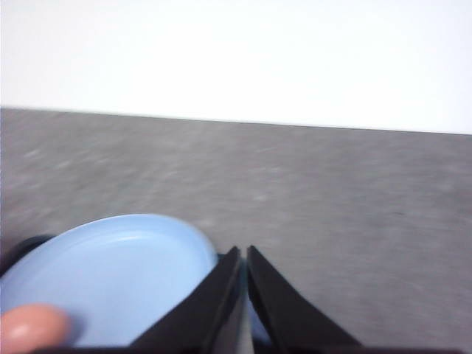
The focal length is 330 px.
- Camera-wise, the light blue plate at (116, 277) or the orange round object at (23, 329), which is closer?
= orange round object
